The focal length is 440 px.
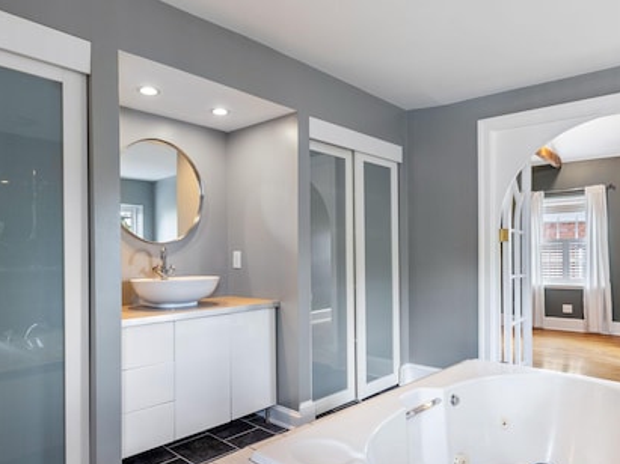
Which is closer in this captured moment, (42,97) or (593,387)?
(42,97)

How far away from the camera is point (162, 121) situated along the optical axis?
302cm

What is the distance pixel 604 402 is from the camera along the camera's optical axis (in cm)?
212

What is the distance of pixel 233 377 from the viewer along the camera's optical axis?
2766 mm

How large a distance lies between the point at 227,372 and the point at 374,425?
133cm

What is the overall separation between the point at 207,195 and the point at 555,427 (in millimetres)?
2572

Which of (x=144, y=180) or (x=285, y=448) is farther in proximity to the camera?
(x=144, y=180)

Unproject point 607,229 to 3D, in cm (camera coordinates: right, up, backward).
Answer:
(404, 2, -632)

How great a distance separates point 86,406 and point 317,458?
1.13 m

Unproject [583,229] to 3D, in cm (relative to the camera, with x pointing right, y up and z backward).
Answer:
(387, 2, -657)

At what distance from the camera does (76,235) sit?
189 centimetres

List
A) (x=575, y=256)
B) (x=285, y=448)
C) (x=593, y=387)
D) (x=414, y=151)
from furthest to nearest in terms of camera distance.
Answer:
(x=575, y=256) > (x=414, y=151) > (x=593, y=387) > (x=285, y=448)

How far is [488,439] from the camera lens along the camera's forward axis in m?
2.23

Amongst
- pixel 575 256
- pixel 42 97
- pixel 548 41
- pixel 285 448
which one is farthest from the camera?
pixel 575 256

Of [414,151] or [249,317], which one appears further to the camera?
[414,151]

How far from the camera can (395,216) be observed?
12.9ft

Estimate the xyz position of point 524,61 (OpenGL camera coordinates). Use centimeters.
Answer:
(140, 112, -306)

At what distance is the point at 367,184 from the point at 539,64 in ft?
4.64

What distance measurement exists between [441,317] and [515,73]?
196cm

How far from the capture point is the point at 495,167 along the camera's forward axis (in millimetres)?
3688

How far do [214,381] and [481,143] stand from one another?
2744 millimetres

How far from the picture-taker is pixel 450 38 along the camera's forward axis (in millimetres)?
2725

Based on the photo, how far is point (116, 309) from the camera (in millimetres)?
1982
